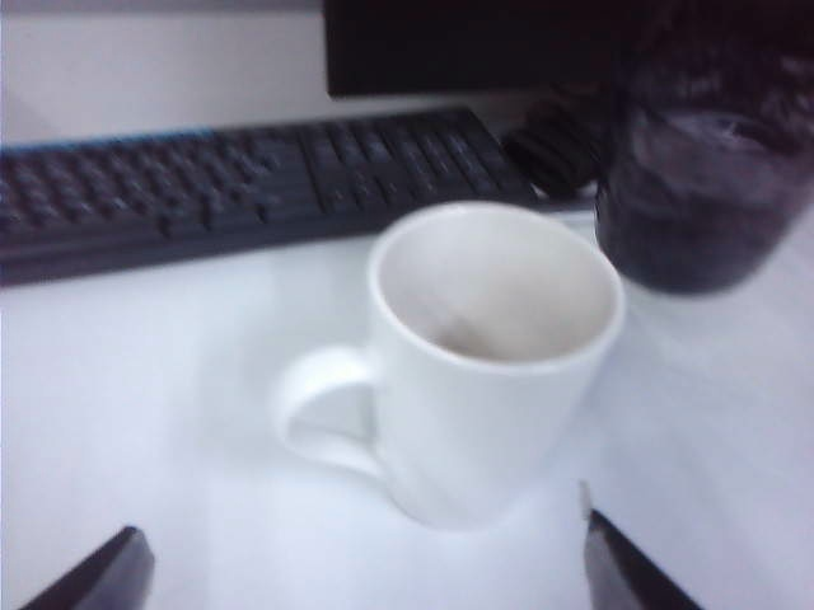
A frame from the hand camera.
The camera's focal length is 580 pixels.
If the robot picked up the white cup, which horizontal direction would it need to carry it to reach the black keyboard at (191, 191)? left
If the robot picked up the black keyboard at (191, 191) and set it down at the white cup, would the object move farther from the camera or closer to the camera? closer
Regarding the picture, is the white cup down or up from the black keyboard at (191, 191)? down
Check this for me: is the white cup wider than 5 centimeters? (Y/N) Y
